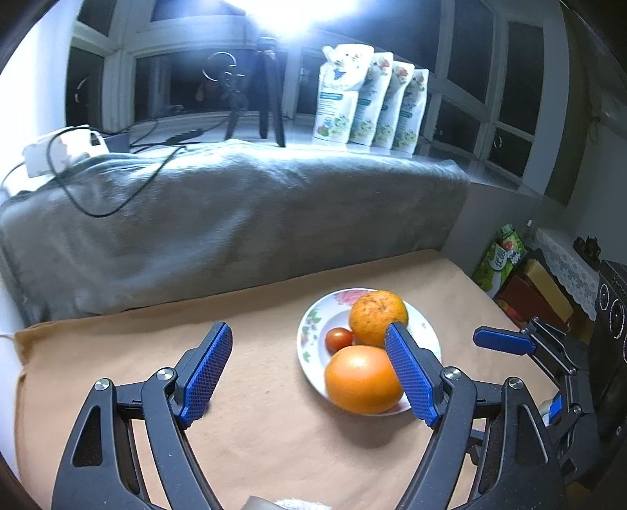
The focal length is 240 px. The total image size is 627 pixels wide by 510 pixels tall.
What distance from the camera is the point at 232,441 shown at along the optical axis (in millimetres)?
180

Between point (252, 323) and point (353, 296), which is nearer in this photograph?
point (252, 323)

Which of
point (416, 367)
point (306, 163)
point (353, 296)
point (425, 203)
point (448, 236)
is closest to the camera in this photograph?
point (416, 367)

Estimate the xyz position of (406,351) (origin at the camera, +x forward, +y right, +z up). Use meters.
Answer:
(0.089, 0.040, -0.038)

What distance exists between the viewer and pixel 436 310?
35.2 cm

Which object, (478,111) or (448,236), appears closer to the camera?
(448,236)

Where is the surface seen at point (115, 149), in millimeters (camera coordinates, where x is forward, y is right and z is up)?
(220, -260, 149)

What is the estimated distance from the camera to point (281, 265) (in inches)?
12.73

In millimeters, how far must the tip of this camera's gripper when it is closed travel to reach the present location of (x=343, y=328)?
190

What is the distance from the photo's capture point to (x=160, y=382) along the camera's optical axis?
0.065 meters

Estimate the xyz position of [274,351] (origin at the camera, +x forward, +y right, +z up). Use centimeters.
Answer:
(27.4, -4.2, -11.0)

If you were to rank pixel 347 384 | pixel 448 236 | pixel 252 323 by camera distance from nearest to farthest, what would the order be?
pixel 347 384, pixel 252 323, pixel 448 236

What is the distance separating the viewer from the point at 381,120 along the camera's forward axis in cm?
46.4

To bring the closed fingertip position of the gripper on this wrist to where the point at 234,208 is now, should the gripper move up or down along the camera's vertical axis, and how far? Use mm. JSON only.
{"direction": "up", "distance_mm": 92}

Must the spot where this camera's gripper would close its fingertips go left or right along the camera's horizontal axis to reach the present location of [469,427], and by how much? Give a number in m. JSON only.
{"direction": "right", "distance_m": 0.047}

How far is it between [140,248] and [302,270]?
22.5 centimetres

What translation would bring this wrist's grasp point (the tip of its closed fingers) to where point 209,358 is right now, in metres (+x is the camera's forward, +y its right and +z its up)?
(-0.045, -0.040, -0.004)

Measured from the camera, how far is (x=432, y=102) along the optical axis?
3.539 ft

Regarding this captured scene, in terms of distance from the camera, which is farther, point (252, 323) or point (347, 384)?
point (252, 323)

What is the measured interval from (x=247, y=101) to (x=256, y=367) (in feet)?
1.181

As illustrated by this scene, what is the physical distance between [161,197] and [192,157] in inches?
2.21

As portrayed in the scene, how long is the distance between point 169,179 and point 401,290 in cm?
37.1

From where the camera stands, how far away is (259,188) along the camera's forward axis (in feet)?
0.822

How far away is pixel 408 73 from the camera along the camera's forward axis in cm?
38.0

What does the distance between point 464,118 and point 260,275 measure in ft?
5.944

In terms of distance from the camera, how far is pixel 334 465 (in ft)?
0.560

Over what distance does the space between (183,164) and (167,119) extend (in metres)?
0.803
